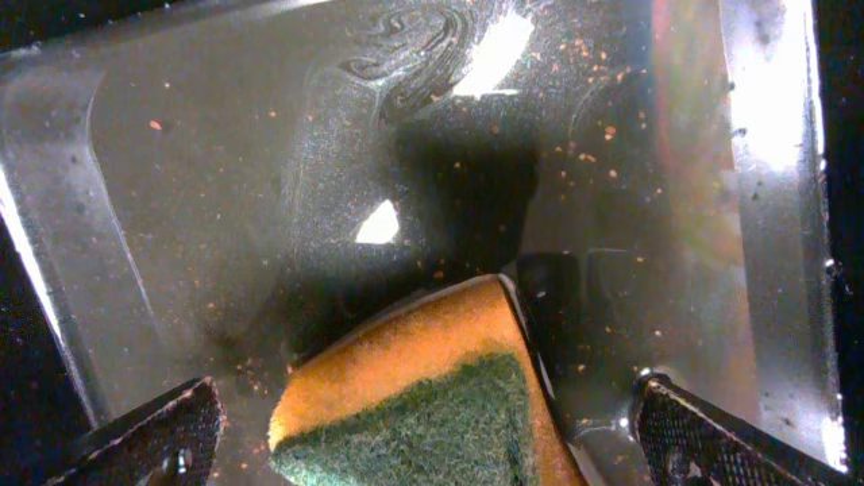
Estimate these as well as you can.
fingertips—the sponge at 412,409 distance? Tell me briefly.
The distance from the fingertips to the sponge at 412,409 is 1.7 cm.
